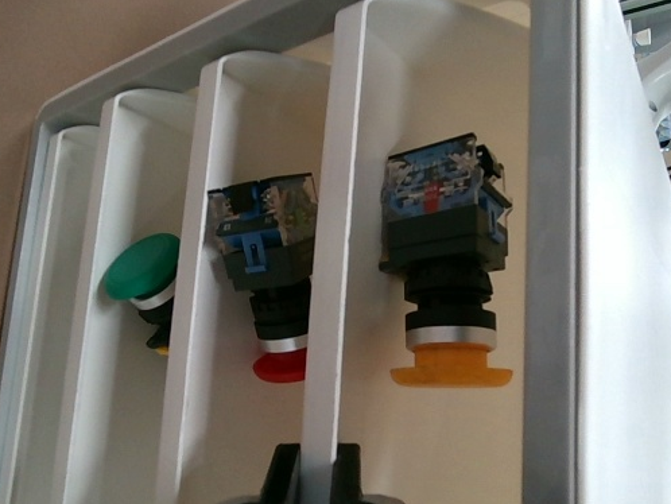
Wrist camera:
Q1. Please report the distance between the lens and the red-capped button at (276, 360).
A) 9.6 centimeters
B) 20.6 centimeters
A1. B

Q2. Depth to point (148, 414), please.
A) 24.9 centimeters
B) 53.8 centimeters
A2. A

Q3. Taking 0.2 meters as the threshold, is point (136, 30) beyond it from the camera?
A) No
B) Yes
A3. B

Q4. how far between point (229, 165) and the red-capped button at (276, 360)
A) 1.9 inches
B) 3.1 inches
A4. B

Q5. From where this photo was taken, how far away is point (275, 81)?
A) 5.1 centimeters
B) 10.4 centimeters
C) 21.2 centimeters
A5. C

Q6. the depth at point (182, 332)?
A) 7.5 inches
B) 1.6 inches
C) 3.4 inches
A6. A

